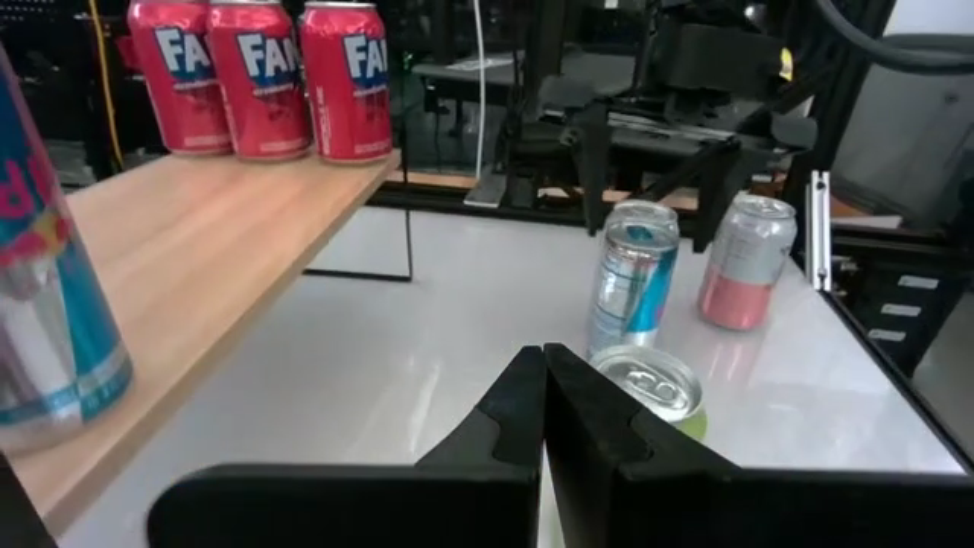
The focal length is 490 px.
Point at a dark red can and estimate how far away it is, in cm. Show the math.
Location: (251, 29)
Edges: (221, 84), (299, 71)
Size in the image = √((299 − 221)² + (84 − 71)²) = 79 px
Real size ≈ 6.0 cm
Distance from the camera = focal length × real size ÷ size in the image = 490 × 6.0 ÷ 79 = 37.2 cm
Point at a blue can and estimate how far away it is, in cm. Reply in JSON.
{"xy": [66, 363], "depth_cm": 15.0}
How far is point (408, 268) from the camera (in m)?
0.57
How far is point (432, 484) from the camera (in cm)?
3.5
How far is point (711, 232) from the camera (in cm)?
34.6
